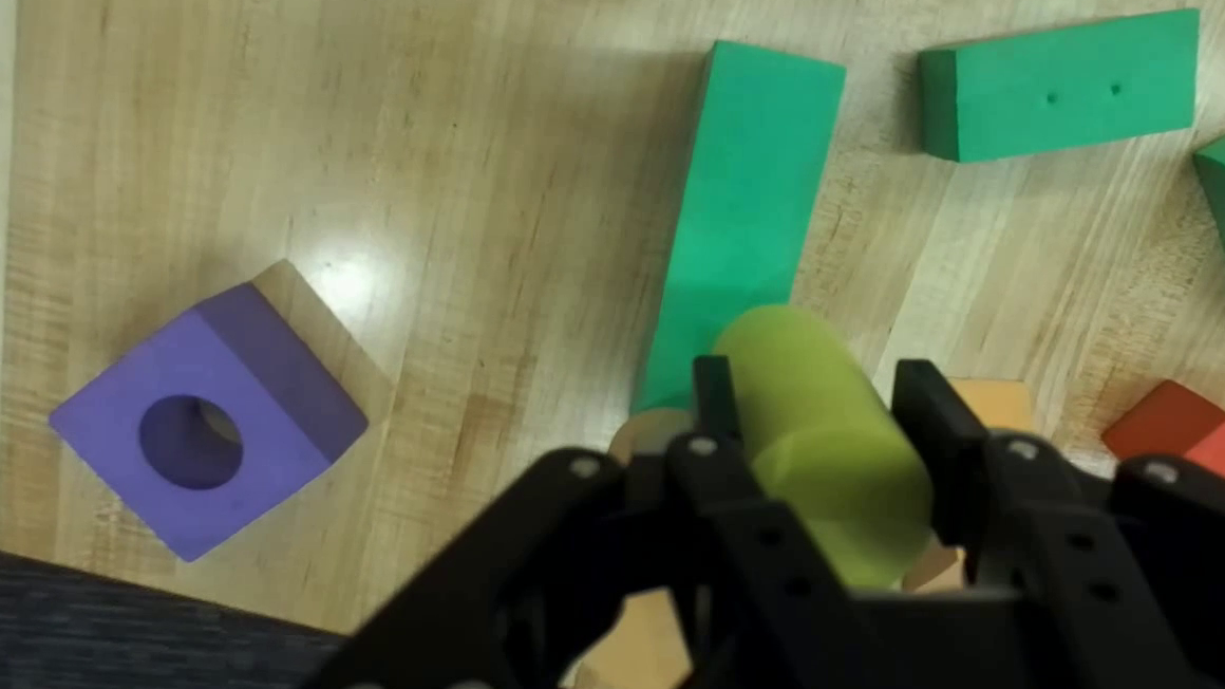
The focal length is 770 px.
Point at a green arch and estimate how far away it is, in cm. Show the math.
Position in the image: (756, 185)
Opposite edges: (676, 225), (801, 253)
Span in pixels = sqrt((801 - 676)**2 + (253 - 225)**2) = 128 px
True span ~ 3.7 cm
Distance = focal length * true span / span in pixels = 770 * 3.7 / 128 = 22.3 cm
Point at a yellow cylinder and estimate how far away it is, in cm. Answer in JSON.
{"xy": [823, 433], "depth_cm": 14.1}
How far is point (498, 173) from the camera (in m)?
0.30
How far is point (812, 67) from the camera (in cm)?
20.9
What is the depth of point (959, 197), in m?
0.29
